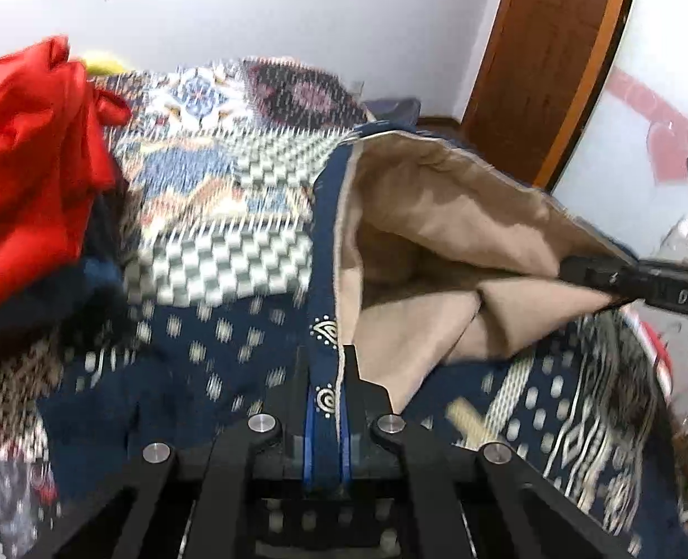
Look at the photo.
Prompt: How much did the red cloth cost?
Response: Can't tell from a photo

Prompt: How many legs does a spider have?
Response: Eight legs

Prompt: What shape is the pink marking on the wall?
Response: A heart

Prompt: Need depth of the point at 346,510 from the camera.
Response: About 15.7 centimetres.

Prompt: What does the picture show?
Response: A black gripper holds the edge of a navy fabric item with a beige lining over a bed with a patchwork cover, while another gripper pulls at its right side.

